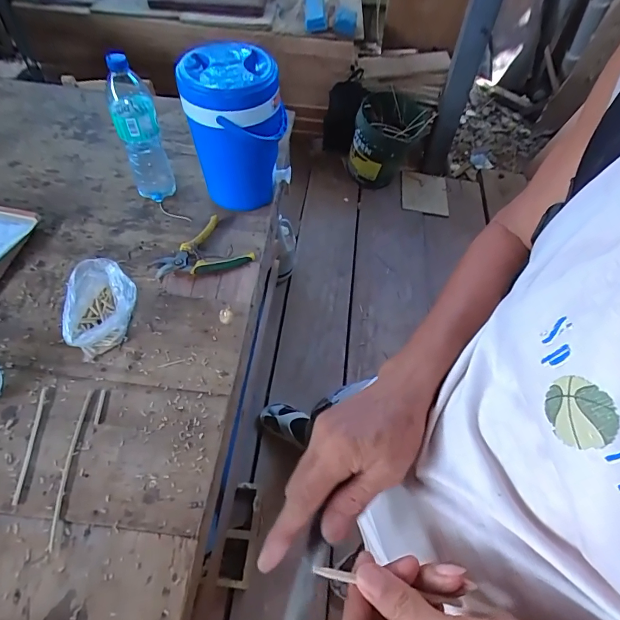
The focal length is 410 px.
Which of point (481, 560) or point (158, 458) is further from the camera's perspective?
point (158, 458)

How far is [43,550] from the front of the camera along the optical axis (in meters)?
0.524

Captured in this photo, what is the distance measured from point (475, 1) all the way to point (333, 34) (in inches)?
32.45

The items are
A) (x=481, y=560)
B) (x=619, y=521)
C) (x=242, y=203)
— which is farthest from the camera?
(x=242, y=203)

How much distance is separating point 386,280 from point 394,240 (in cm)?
26.0

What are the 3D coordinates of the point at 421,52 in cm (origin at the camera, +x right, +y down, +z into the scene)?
(60.5, -139.4, 221.2)

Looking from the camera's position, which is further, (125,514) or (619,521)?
(125,514)

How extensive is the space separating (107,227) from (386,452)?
0.759m

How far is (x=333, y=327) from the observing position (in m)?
1.633

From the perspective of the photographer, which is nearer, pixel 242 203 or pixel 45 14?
pixel 242 203

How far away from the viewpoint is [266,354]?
1.577m

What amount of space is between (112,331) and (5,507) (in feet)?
0.903

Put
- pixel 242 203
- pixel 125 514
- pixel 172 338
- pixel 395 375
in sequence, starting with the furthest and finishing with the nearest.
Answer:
pixel 242 203 → pixel 172 338 → pixel 125 514 → pixel 395 375

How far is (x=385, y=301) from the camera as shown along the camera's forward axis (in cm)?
168.9

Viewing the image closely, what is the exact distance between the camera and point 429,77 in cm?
211.5

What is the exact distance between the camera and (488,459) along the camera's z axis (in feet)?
0.920

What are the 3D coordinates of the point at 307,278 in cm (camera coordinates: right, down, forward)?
(-1.1, -14.3, 186.2)

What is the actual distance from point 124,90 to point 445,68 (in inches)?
79.14

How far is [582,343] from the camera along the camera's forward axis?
0.721ft

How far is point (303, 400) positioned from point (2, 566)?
91.3 cm

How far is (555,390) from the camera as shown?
23.7cm

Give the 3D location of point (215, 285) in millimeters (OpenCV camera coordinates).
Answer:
(-179, -47, 771)

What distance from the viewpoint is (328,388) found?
1.409 m
